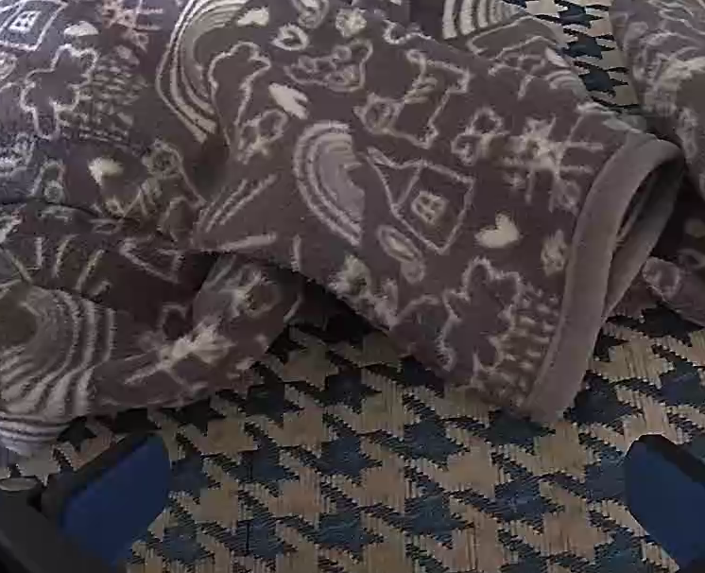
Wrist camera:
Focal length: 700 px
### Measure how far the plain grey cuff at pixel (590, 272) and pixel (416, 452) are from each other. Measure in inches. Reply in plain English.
The plain grey cuff at pixel (590, 272) and pixel (416, 452) are 2.7 inches apart.

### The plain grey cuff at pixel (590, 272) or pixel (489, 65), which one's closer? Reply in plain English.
Between pixel (489, 65) and the plain grey cuff at pixel (590, 272), the one closer to the camera is the plain grey cuff at pixel (590, 272).

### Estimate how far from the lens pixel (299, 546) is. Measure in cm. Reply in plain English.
The distance between the lens and pixel (299, 546) is 18.7 centimetres.

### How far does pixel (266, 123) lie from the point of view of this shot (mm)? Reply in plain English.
Pixel (266, 123) is at a depth of 196 millimetres.

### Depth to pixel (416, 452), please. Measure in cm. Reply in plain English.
The camera is separated from pixel (416, 452) by 19.2 centimetres.

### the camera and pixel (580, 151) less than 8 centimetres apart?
nope

